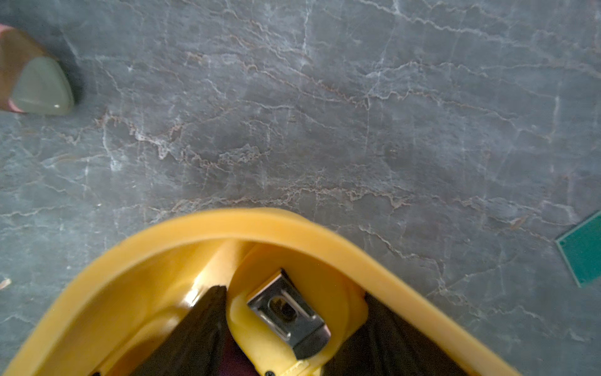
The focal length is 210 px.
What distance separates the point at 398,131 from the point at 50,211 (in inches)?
7.34

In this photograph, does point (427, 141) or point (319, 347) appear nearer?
point (319, 347)

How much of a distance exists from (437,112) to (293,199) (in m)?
0.088

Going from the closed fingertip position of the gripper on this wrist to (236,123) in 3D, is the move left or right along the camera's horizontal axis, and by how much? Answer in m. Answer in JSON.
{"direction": "left", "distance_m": 0.031}

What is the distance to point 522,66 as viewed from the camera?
0.366 feet

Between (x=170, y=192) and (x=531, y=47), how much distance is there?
0.666 feet

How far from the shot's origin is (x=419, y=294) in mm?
118

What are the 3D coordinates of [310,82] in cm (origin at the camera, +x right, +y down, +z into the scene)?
(0.8, -4.8, 10.9)

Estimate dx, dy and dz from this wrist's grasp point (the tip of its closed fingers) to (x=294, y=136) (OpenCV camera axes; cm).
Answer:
(-0.2, -7.3, 1.5)

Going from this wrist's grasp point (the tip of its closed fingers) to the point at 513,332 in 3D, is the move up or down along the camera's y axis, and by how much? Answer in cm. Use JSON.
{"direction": "down", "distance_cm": 3.0}

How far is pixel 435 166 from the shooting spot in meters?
0.114

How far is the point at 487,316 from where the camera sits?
12.0 centimetres

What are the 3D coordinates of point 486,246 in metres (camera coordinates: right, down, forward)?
(0.107, 0.034, 0.118)

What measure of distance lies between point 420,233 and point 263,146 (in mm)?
96

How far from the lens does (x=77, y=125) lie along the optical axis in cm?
10.7

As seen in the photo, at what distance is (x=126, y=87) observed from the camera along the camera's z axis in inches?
4.18

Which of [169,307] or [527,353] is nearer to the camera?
[169,307]

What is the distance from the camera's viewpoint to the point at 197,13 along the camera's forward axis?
0.344ft

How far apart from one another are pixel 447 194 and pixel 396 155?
35 mm

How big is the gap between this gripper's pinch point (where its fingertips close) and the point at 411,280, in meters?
0.068

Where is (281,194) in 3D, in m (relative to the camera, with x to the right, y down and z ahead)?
(-0.007, 0.006, 0.112)

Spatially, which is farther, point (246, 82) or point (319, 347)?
point (246, 82)

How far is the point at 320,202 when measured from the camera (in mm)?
113

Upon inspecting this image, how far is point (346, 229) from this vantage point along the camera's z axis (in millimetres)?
115

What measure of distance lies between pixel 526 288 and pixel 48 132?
0.884 ft
